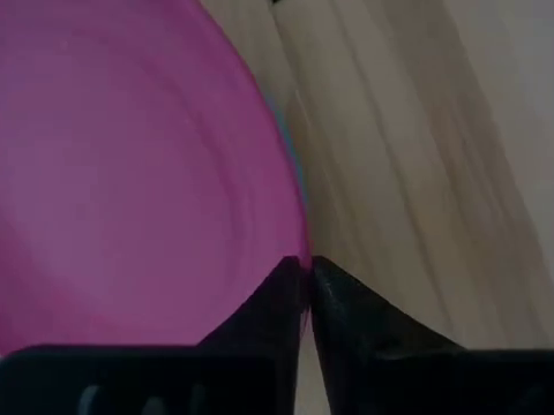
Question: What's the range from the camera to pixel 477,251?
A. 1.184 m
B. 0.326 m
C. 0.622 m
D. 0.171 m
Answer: D

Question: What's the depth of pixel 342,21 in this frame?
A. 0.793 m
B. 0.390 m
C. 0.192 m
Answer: C

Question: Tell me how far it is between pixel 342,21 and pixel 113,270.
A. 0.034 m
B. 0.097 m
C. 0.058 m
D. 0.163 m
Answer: D

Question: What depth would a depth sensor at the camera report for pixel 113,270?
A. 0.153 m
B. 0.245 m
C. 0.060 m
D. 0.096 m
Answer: A

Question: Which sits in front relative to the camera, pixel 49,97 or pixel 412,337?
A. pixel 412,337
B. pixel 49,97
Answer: A

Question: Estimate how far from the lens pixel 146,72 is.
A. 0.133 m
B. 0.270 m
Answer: A

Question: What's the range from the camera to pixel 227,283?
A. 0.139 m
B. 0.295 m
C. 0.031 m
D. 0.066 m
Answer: A

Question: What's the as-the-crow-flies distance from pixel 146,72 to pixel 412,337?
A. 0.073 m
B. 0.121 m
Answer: B

